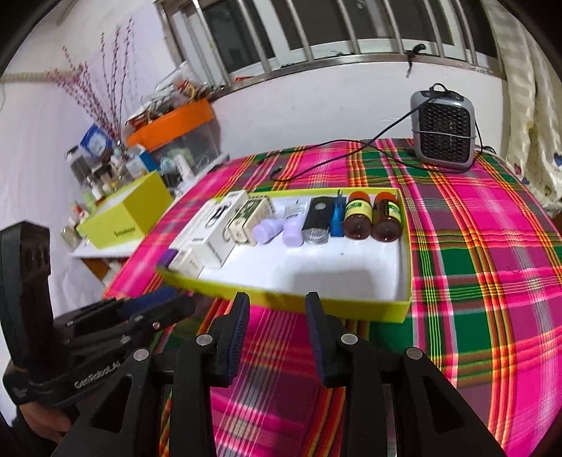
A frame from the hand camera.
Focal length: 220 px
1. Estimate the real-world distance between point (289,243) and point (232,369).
about 178 mm
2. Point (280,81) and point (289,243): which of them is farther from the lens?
point (280,81)
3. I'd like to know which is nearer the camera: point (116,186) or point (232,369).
point (232,369)
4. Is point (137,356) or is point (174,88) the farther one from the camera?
point (174,88)
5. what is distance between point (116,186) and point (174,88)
about 512 mm
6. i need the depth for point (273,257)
about 243 mm
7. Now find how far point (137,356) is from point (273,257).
about 190 mm
